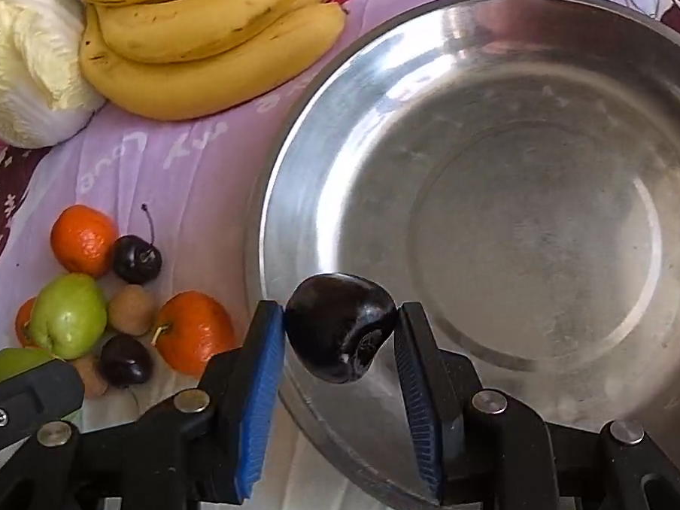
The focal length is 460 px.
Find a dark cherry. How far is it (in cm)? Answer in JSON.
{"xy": [341, 326], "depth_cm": 10.7}
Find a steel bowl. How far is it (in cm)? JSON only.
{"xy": [537, 204], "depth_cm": 18.5}
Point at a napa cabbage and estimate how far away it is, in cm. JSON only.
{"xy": [3, 39], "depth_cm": 19.6}
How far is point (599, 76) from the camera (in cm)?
19.4
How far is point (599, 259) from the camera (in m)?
0.17
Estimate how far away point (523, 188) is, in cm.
19.0
